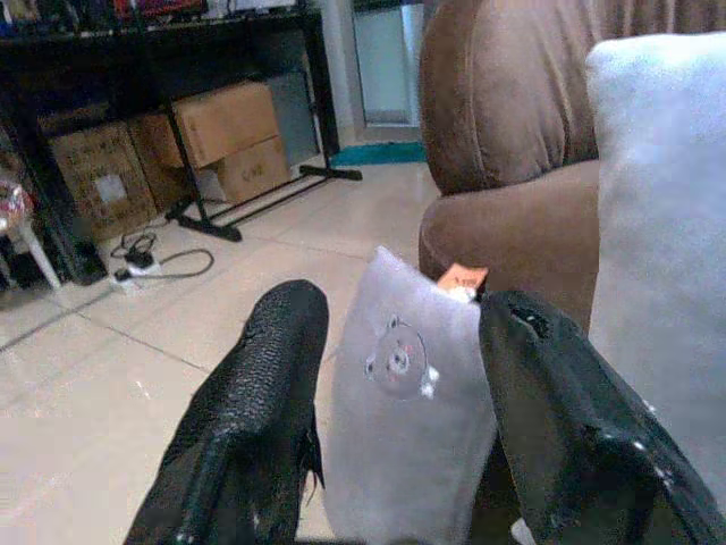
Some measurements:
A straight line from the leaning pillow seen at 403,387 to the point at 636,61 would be 32.4 cm long.
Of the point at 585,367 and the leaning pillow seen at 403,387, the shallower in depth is the point at 585,367.
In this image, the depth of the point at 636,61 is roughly 27.3 cm.
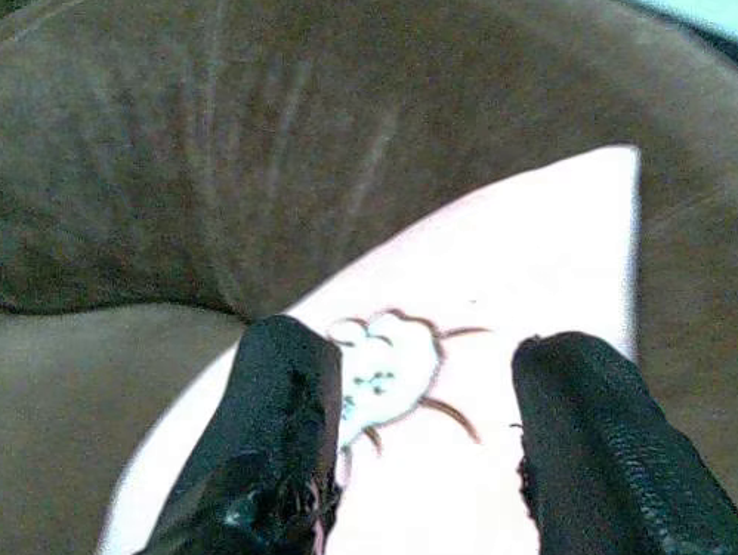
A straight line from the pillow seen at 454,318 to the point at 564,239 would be 7.1 cm long.
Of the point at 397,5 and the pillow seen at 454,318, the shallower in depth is the pillow seen at 454,318.
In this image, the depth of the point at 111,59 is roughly 55.9 cm.
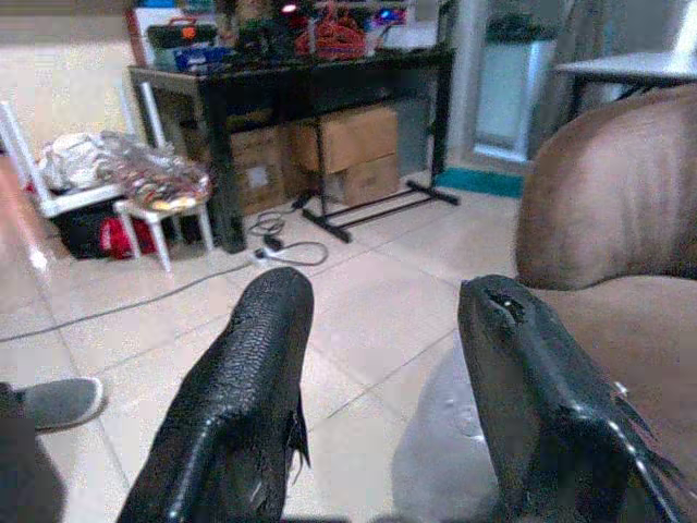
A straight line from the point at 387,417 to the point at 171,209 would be 105.8 cm long.
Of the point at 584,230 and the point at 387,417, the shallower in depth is the point at 584,230.
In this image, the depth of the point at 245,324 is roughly 7.2 cm.
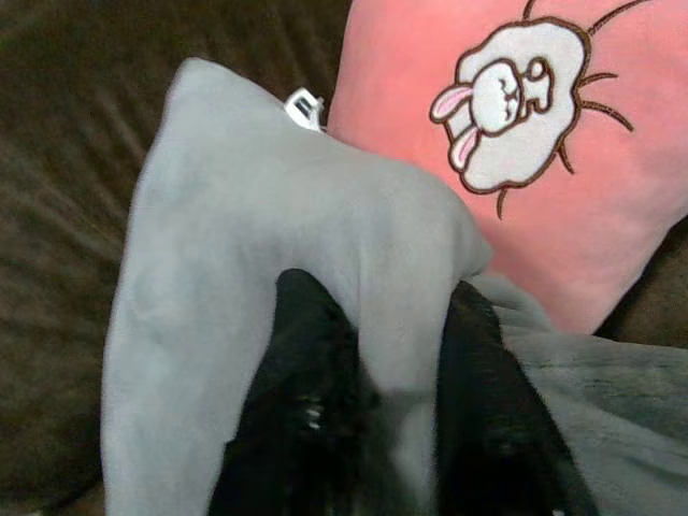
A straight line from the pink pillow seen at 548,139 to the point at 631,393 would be 15.8 cm long.
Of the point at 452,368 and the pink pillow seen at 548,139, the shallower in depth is the point at 452,368.
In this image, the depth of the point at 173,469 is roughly 13.1 cm.
